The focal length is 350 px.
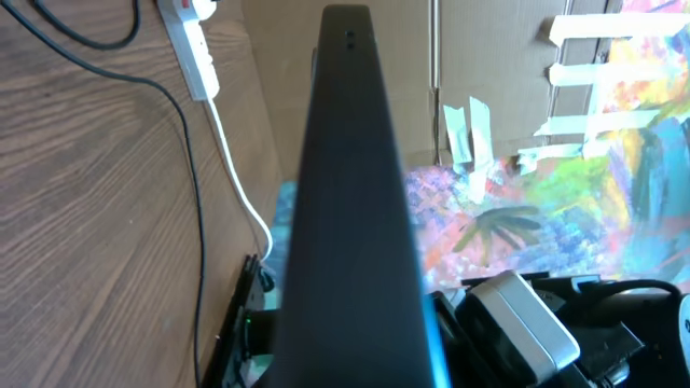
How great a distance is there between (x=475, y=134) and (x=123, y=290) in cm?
90.8

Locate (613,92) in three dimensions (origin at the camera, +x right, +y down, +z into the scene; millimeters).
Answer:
(728, -278, 941)

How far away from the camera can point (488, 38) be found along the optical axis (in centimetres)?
86.0

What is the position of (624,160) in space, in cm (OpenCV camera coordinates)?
(83.4, -10.3, 103.7)

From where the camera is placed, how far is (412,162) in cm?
100.8

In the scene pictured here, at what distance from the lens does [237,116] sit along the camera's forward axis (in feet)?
2.234

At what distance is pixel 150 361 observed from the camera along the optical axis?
337 millimetres

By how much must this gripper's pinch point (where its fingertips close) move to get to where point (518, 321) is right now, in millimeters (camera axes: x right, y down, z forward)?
(73, 19, 50)

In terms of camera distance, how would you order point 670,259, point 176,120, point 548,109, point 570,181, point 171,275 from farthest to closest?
point 670,259, point 570,181, point 548,109, point 176,120, point 171,275

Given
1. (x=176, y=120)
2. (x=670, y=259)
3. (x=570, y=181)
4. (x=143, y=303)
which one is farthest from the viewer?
(x=670, y=259)

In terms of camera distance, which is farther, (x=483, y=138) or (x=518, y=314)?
(x=483, y=138)

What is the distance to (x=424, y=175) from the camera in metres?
1.028

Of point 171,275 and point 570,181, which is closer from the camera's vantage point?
point 171,275

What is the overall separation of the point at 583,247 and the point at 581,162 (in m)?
0.317

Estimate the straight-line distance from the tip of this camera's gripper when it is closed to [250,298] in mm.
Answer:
507

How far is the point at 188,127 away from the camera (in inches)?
18.57

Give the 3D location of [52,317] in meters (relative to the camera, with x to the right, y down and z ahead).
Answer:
(-0.205, 0.086, 0.242)

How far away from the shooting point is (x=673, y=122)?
0.987 meters

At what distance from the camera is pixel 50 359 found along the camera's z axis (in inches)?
9.31

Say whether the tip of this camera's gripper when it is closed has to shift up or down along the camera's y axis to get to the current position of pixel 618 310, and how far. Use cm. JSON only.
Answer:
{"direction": "down", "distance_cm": 3.2}

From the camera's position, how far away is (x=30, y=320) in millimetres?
227

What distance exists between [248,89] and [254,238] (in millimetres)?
329

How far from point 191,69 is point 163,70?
55 mm

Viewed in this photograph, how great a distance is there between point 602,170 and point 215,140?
3.605ft

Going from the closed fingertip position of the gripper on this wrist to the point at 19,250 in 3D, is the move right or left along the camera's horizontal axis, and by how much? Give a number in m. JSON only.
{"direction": "left", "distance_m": 0.211}

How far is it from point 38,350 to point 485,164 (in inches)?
40.11
